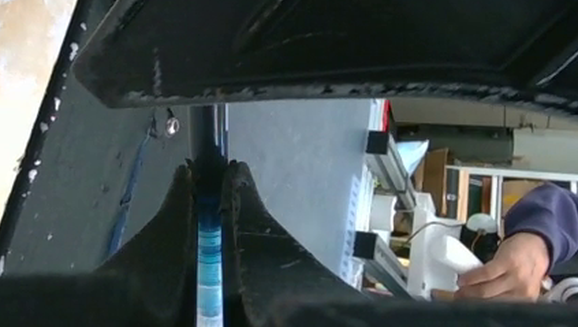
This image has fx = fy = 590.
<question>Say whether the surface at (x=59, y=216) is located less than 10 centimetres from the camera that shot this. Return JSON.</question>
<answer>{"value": false}</answer>
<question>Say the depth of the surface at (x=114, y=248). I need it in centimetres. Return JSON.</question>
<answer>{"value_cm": 26.4}</answer>
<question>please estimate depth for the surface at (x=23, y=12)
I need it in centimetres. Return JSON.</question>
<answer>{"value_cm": 20.5}</answer>
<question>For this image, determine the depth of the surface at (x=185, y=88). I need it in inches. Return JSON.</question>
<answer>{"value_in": 4.4}</answer>
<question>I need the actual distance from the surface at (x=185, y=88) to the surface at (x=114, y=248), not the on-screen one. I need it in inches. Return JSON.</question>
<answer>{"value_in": 6.8}</answer>
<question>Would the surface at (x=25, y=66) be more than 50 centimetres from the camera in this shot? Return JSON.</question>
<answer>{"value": false}</answer>
